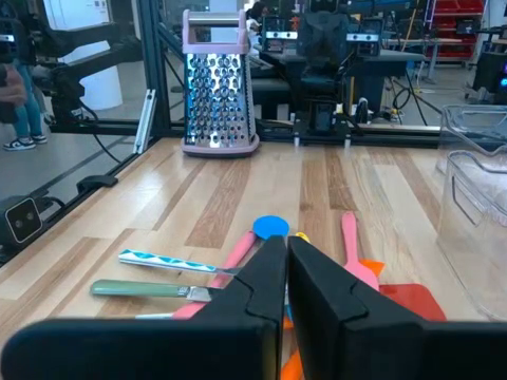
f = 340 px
**Question:** Which half of a mirrored copy of this photo contains the handle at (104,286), left or right?
A. right
B. left
**Answer:** A

**Question:** From the camera's point of view, which way should the gripper move to get away from the handle, left or right?
A. right
B. left
**Answer:** A

